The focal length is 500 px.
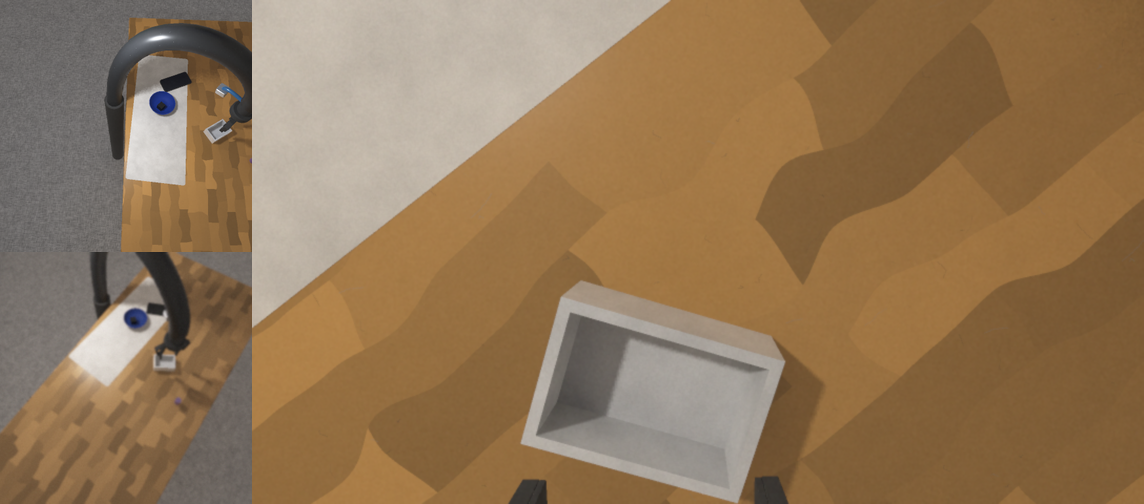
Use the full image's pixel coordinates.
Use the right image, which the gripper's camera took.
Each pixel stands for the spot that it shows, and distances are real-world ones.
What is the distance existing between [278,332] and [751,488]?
237 mm

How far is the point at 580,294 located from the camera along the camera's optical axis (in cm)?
20.9

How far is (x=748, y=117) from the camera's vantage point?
22.5 centimetres

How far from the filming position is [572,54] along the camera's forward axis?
0.723ft

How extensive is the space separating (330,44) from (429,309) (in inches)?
4.89

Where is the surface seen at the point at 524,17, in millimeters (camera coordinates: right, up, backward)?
(-75, 102, -218)

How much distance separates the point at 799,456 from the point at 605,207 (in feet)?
0.502

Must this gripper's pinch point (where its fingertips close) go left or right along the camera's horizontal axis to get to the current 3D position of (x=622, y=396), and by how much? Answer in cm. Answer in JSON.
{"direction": "left", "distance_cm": 2.2}

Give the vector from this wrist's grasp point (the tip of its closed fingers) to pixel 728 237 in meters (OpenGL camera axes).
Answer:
(0.028, 0.081, -0.082)

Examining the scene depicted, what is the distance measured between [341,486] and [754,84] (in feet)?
0.903

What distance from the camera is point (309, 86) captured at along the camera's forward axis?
0.723ft

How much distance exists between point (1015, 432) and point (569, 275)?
0.230 m

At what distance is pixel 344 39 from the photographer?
218mm

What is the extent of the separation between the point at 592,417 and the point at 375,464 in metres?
0.111

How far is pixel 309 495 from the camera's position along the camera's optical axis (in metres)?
0.245

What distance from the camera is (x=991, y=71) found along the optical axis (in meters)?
0.224

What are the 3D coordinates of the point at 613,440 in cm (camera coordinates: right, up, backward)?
(-3.7, -8.3, -21.9)

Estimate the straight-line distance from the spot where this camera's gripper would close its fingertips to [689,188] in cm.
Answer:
13.0

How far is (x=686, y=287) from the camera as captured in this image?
0.768 ft

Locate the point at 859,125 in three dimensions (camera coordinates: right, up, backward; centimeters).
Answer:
(7.3, 5.7, -22.6)

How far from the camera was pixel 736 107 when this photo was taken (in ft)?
0.736
